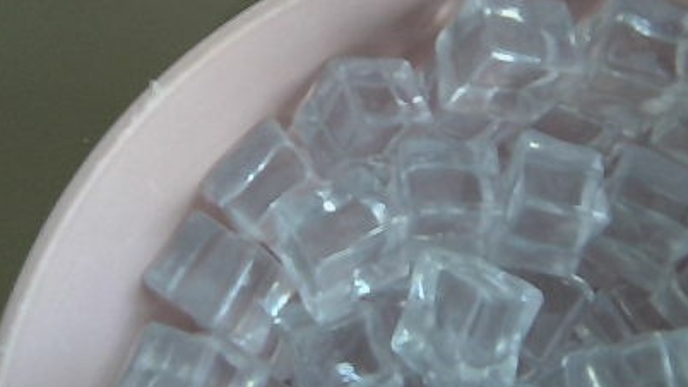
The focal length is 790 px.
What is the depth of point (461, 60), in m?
0.166
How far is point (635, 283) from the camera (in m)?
0.172
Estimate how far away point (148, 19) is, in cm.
25.7
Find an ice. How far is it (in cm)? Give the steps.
Position in the image: (469, 314)
Opposite edges: (404, 308), (519, 347)
Size in pixels = sqrt((519 - 404)^2 + (347 - 308)^2) = 121 px
Actual size: about 2.6 cm
Depth = focal length * actual size / size in pixels = 790 * 2.6 / 121 = 17.0 cm
